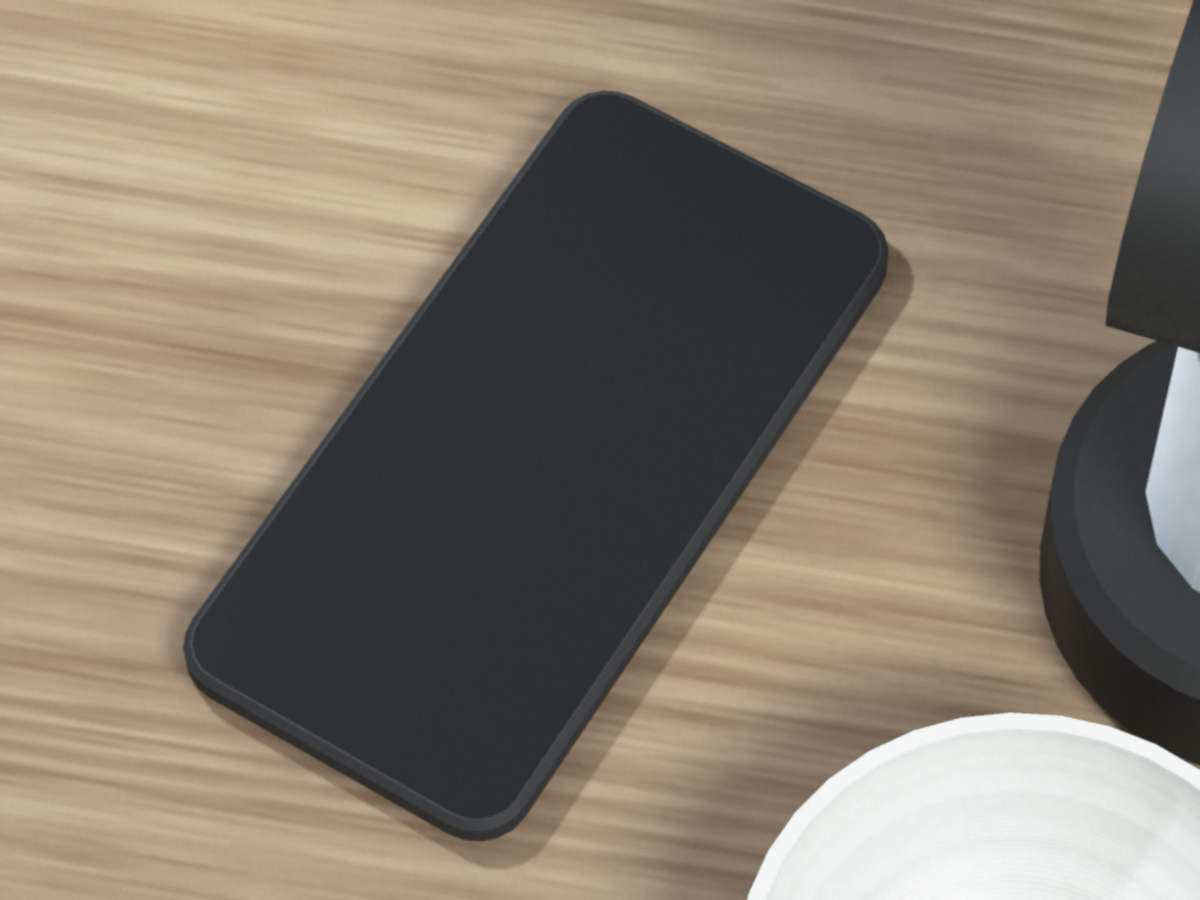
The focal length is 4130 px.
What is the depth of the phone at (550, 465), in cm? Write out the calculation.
Physical size ≈ 7.6 cm
Edge pixels: (385, 354), (695, 562)
Size in the image = √((695 − 385)² + (562 − 354)²) = 373 px
Distance from the camera = focal length × physical size ÷ size in the image = 4130 × 7.6 ÷ 373 = 84.2 cm
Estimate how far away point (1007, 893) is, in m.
0.769
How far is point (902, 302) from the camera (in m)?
0.834
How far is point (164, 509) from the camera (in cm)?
81.4
